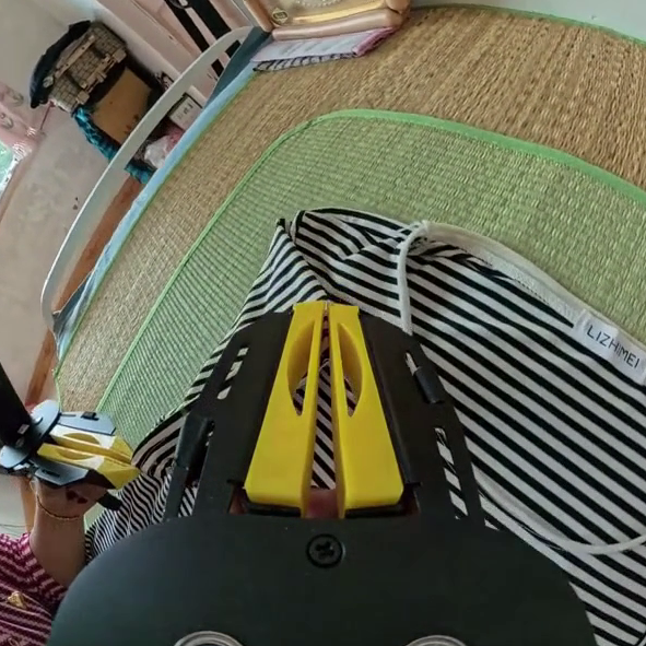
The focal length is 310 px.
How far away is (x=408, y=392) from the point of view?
0.082 meters

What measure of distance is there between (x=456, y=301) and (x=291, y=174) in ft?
0.785

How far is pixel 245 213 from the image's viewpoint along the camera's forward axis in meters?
0.343

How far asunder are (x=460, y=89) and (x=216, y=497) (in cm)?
36.5

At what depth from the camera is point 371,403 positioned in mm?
80

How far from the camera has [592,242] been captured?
15.2 centimetres

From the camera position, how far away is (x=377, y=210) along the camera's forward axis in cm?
24.7

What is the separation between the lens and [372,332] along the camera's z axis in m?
0.102

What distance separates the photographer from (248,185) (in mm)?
359

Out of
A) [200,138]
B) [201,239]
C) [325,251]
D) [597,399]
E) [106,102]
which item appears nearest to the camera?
[597,399]

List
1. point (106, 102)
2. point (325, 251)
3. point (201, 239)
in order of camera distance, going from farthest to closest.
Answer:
point (106, 102) > point (201, 239) > point (325, 251)

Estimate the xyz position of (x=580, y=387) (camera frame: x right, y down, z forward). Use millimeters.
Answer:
(147, 38, 136)

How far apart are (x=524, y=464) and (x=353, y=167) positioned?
283 mm

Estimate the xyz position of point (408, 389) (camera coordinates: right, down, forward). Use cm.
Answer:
(2.4, 1.9, 8.3)

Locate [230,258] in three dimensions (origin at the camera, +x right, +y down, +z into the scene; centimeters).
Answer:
(-10.5, -7.2, 33.2)

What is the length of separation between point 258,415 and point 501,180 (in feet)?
0.775

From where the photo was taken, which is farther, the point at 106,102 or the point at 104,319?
the point at 106,102

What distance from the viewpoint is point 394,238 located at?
0.218 meters

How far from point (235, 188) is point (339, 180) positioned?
16.3cm

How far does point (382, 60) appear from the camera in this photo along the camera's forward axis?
309 mm

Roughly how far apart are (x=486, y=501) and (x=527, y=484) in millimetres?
25

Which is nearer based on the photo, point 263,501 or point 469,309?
point 263,501

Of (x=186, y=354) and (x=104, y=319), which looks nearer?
(x=186, y=354)
